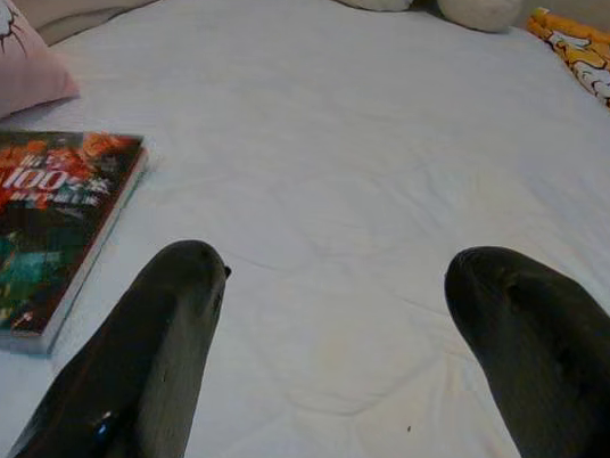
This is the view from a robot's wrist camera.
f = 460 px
How far into the scene is the spot at <112, 168>, counting from the camera? Measure in centimetres. Round it. Answer in JSON. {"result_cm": 36}
Could you tell me how far apart the spot at <299, 365> and the spot at <398, 376> really are? Measure in centimetres. Round it. Answer in JSON. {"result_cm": 6}
What's the depth of the spot at <29, 214> in this frame? Measure in centimetres. Round it. Answer in JSON. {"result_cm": 31}
What distance separates the spot at <398, 376> from the camera? Measure in centimetres. Round it. Answer in JSON. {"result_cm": 28}
Estimate how far from the lens the spot at <511, 130> is. Measure in centimetres. Round it. Answer in JSON. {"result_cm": 60}
Is the spot at <299, 365> nearer to the camera than the spot at <58, 164>, or the other way round? Answer in JSON. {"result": "spot at <299, 365>"}
